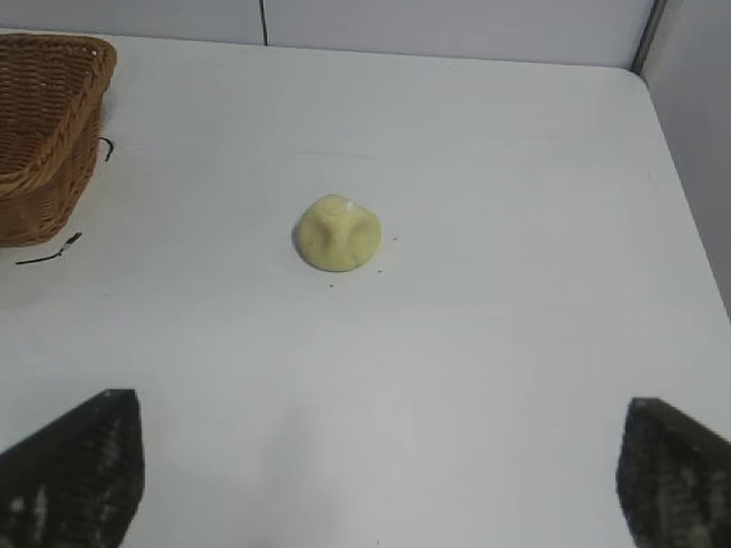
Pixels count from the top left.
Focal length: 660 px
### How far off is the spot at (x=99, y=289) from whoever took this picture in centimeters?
46.5 cm

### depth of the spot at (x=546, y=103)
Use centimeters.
63.3 cm

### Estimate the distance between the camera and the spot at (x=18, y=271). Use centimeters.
47.5 cm

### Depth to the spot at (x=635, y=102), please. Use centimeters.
63.6 cm

